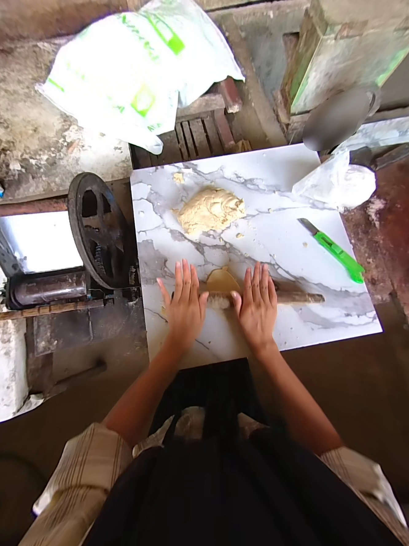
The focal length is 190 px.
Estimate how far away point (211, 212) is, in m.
0.406
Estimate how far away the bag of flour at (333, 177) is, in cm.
42.0
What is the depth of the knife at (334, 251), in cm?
44.3
